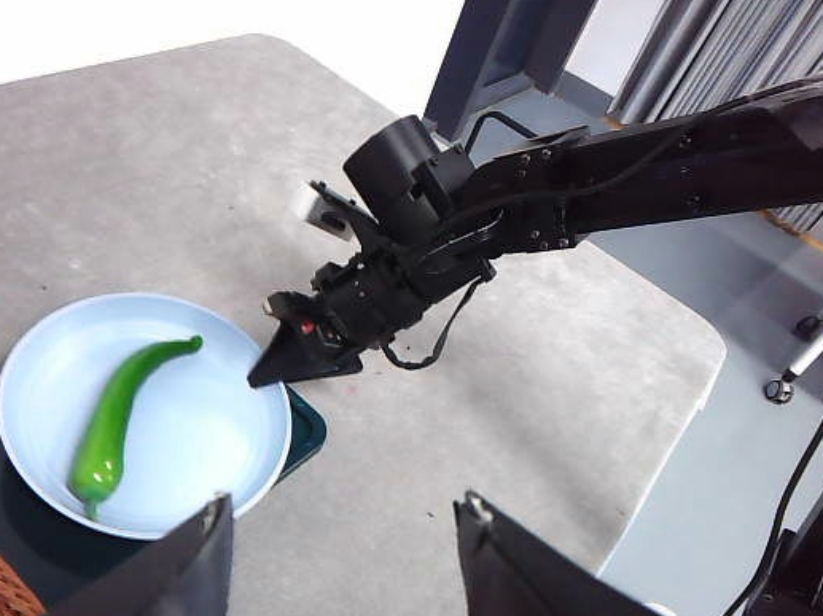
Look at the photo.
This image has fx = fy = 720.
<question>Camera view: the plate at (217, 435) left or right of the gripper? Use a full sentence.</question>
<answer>Relative to the gripper, the plate at (217, 435) is on the left.</answer>
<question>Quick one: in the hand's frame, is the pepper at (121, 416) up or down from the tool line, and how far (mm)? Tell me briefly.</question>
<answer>You'd move 143 mm down.</answer>
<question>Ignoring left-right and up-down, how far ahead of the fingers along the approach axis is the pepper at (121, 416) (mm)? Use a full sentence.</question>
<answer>Along the tool axis, the pepper at (121, 416) sits beyond the tool tip by 367 mm.</answer>
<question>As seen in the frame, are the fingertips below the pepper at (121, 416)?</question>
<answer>Yes.</answer>
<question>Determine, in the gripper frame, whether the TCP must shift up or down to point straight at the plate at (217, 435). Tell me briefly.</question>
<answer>It's down.</answer>
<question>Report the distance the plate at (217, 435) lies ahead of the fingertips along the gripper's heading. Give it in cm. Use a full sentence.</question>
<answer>The along-axis distance from the fingertips to the plate at (217, 435) works out to 38.6 cm.</answer>
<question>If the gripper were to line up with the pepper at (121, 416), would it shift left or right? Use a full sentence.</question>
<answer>To grasp the pepper at (121, 416), the jaws have to slide left.</answer>
